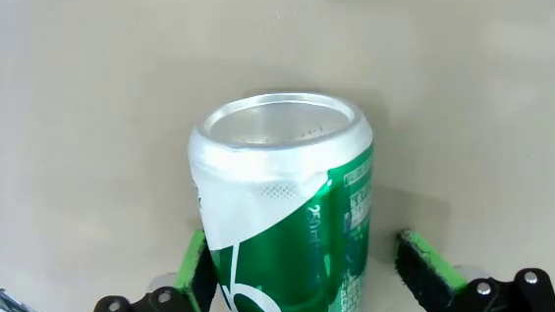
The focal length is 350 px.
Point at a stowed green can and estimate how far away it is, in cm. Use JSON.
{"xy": [280, 162], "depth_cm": 8.1}
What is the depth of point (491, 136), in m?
0.115
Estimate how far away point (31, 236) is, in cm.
18.1
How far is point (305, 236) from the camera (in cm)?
8.7
